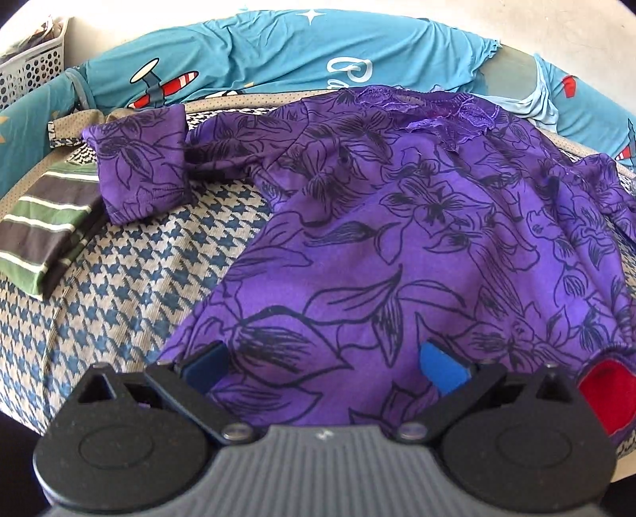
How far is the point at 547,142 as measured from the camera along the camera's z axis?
34.2cm

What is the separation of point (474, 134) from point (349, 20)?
28.9 centimetres

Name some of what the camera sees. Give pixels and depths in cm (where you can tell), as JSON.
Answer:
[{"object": "striped shirt", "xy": [47, 235]}, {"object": "purple dress", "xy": [397, 238], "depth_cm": 20.4}]

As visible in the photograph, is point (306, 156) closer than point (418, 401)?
No

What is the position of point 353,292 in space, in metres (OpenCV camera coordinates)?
(0.016, 0.010, 0.167)

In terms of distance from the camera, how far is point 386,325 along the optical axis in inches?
6.17

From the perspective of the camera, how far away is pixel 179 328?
16.1 centimetres

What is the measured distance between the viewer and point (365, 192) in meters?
0.27

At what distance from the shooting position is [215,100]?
40.8 centimetres

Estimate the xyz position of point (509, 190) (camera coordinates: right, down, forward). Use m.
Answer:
(0.184, -0.084, 0.246)

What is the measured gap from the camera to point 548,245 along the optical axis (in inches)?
8.10

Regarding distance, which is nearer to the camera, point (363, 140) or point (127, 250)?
point (127, 250)

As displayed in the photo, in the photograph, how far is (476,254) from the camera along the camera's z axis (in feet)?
0.64

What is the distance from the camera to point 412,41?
366mm

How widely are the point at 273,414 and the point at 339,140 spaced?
273 millimetres

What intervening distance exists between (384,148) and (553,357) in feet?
0.89

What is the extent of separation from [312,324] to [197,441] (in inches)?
4.04

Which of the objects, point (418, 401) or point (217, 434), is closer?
point (217, 434)
